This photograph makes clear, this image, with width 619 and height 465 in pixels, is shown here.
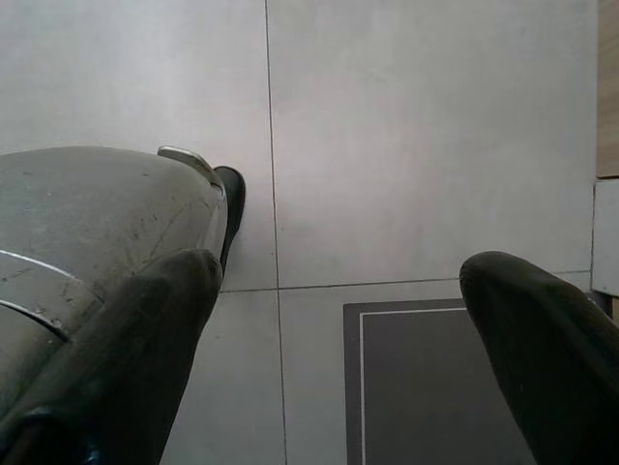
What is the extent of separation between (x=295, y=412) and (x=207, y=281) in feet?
2.052

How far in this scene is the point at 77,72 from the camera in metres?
0.561

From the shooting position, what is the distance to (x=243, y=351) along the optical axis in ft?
2.060

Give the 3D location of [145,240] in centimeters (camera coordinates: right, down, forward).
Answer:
(-5.3, 0.4, 12.4)

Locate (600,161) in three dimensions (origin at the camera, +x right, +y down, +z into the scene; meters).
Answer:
(0.464, -0.106, 0.619)

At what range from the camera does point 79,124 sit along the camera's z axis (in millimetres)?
577

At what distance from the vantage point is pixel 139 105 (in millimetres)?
579

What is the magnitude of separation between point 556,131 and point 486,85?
0.445 feet

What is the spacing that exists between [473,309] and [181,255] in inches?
2.86

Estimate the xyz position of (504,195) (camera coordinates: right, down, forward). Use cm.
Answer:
(31.3, -5.2, 62.6)

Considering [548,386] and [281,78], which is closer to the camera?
[548,386]

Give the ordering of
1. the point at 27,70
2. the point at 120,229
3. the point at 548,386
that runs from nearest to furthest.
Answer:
the point at 548,386
the point at 120,229
the point at 27,70

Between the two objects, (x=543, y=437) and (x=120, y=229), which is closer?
(x=543, y=437)

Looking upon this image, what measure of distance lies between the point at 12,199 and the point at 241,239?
20.10 inches

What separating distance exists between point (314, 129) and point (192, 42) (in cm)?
21.8

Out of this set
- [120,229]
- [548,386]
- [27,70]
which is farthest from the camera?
[27,70]

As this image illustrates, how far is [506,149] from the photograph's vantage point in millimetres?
613

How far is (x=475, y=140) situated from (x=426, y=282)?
0.779ft

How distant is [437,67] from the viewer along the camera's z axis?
588mm

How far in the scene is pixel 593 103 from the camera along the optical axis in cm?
60.7

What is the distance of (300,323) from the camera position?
63.0 centimetres

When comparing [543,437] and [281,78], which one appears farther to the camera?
[281,78]

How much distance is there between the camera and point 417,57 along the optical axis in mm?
584
